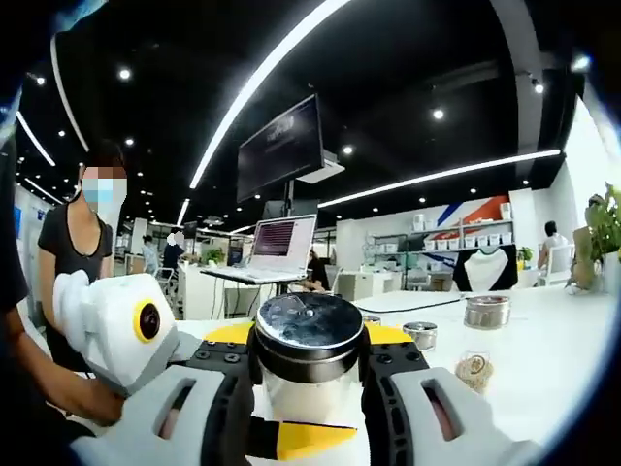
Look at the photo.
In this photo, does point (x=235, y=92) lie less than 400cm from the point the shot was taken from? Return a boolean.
true

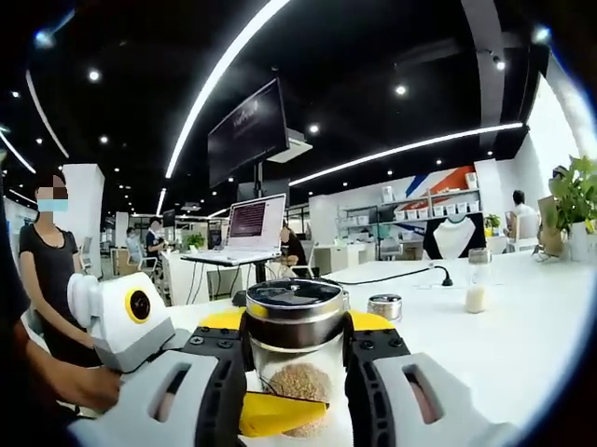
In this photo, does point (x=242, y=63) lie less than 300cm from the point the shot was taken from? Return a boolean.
true

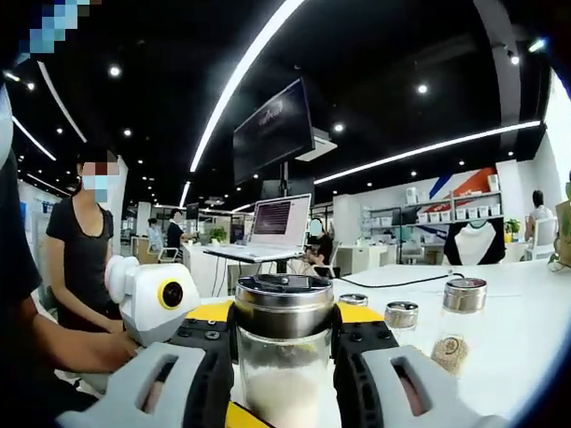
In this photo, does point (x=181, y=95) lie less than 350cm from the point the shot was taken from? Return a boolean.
true

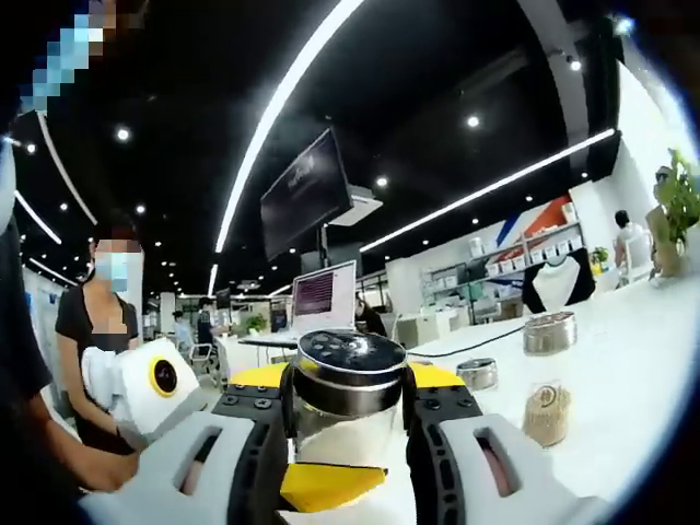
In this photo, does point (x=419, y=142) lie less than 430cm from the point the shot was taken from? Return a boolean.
true

